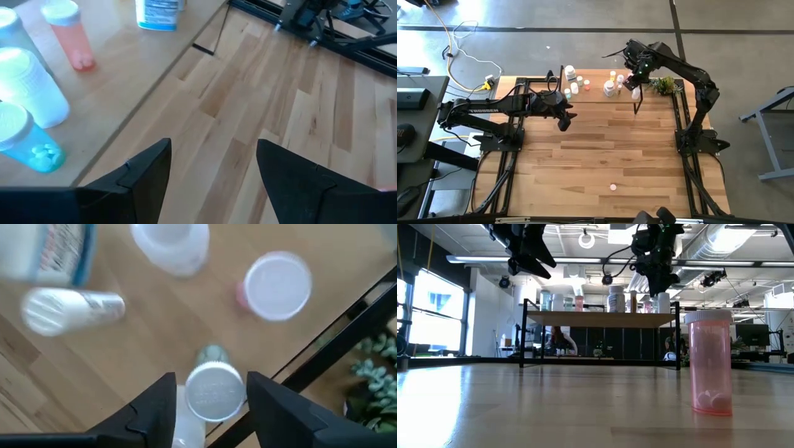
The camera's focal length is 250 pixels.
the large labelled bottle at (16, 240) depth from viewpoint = 9.5 centimeters
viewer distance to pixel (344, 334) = 13.0 centimeters
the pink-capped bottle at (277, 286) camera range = 9.9 centimeters
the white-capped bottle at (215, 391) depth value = 10.7 centimeters
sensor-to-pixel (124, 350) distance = 16.9 centimeters
